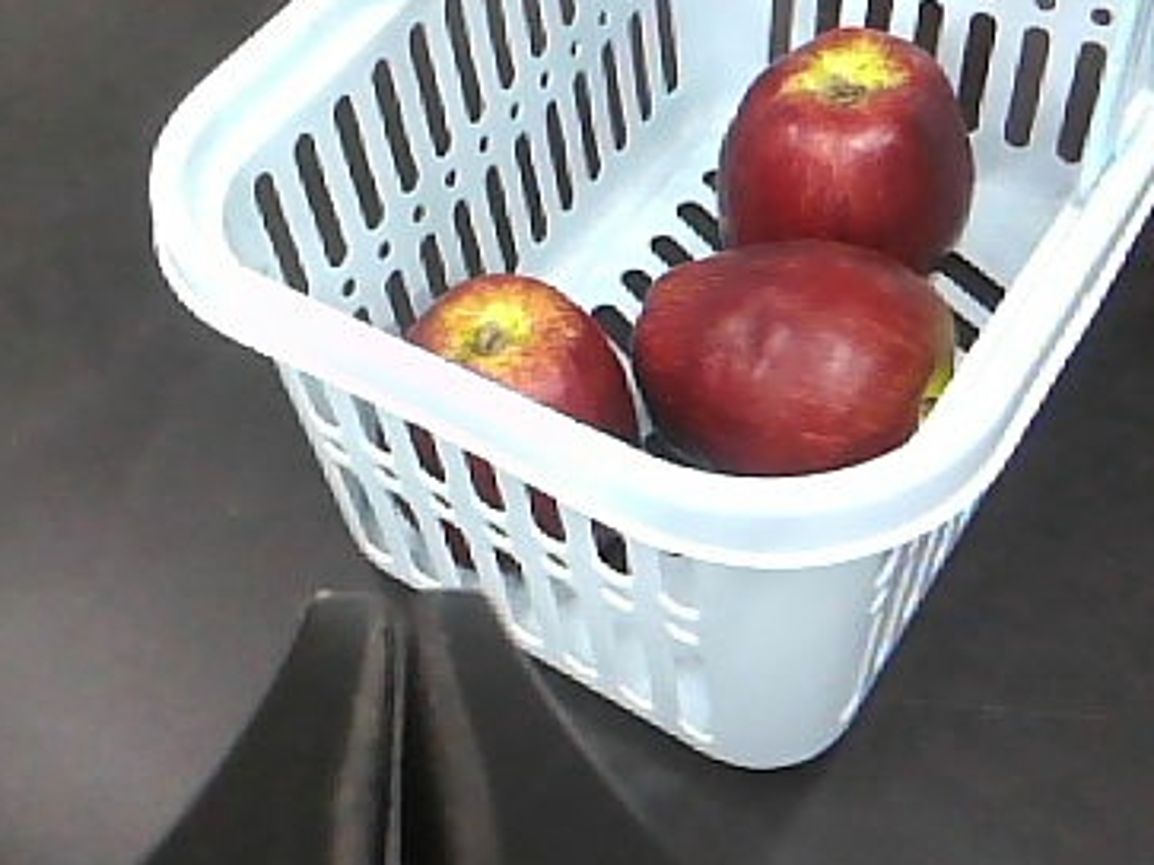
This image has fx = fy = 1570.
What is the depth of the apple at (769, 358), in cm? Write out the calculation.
Actual size ≈ 7.5 cm
Opposite edges: (637, 369), (951, 345)
Size in pixels = √((951 - 637)² + (369 - 345)²) = 315 px
Depth = focal length · actual size / size in pixels = 1570 · 7.5 / 315 = 37.4 cm
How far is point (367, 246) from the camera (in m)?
0.418
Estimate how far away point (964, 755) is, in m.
0.387
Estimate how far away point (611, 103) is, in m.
0.506
